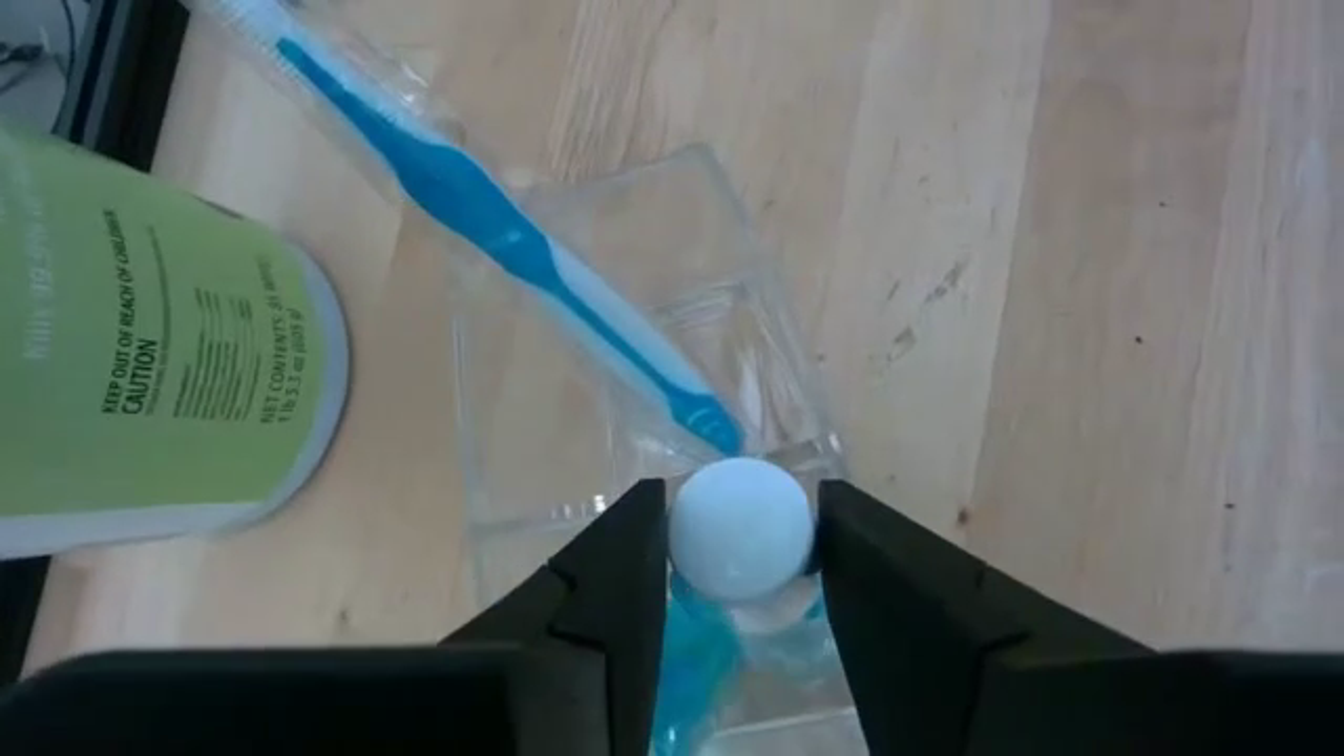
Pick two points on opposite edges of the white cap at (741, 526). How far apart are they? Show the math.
Actual size ~ 2.0 cm
Edges: (741, 458), (741, 601)
Size in the image = 601 - 458 = 143 px
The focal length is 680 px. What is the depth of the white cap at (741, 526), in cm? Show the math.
Depth = focal length * actual size / size in the image = 680 * 2.0 / 143 = 9.5 cm
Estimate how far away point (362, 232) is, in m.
0.23
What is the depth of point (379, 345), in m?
0.22
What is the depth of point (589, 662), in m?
0.06
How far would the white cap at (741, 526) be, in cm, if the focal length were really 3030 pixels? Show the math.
Depth = focal length * actual size / size in the image = 3030 * 2.0 / 143 = 42.4 cm
